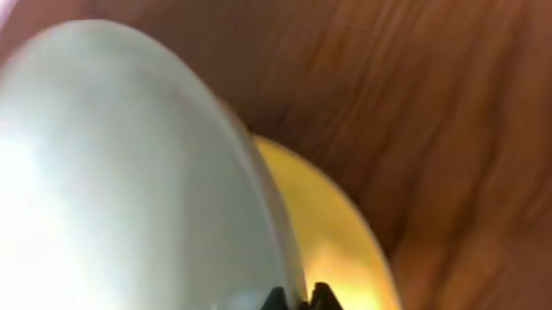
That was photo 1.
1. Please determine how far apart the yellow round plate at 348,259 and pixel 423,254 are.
1.2in
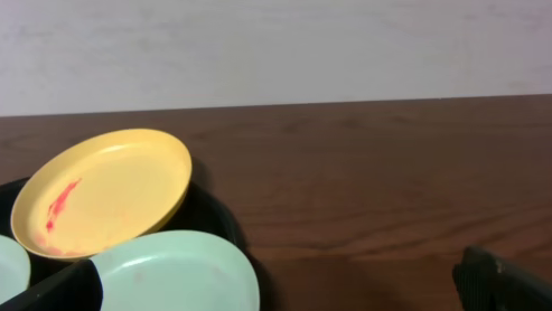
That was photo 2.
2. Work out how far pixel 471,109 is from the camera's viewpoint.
22.2in
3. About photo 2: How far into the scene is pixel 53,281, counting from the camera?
3.1in
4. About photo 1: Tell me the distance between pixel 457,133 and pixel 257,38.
4.3in
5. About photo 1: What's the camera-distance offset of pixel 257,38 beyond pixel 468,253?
2.1in
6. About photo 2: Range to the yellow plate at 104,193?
15.6in
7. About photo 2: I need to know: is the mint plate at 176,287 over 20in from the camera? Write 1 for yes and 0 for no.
0
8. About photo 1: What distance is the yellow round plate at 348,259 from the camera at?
6.3in
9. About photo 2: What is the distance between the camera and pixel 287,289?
11.7in
